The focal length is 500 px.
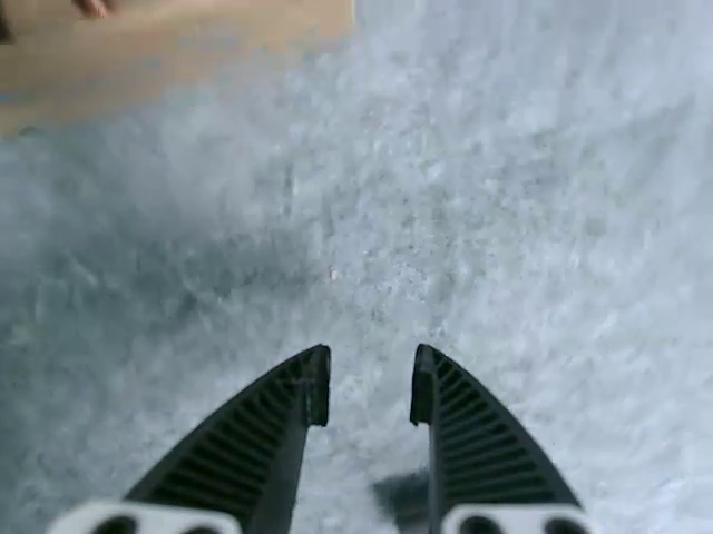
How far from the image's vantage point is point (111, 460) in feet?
0.62

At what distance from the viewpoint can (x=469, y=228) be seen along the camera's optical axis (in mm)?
182

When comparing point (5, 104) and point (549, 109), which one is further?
point (549, 109)

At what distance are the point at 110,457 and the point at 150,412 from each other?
0.02 m

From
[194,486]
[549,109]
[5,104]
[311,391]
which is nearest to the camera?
[194,486]

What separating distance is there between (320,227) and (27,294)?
0.370 ft

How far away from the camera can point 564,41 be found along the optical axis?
0.18 m

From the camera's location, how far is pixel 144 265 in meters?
0.19

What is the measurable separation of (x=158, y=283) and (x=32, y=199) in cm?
5.6

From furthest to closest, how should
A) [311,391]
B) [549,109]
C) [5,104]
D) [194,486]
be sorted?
[549,109]
[5,104]
[311,391]
[194,486]

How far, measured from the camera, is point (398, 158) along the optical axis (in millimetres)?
182

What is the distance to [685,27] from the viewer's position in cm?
17.7

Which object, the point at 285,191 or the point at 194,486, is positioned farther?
the point at 285,191

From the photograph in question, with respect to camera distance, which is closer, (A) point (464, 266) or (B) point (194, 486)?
(B) point (194, 486)

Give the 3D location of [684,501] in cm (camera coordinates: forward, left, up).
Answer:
(18.5, -11.6, -8.7)

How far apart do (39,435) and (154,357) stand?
54mm

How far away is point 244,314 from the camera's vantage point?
0.611 feet

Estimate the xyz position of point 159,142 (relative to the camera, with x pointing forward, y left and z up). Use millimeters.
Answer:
(184, 77, 46)

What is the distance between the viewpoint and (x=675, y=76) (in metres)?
0.18

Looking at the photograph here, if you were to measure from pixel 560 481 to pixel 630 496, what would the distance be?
0.432 ft

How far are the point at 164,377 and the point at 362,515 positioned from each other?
9.1 cm

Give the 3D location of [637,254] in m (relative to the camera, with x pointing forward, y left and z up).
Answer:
(0.180, -0.096, 0.005)

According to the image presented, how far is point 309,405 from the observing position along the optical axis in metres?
0.11
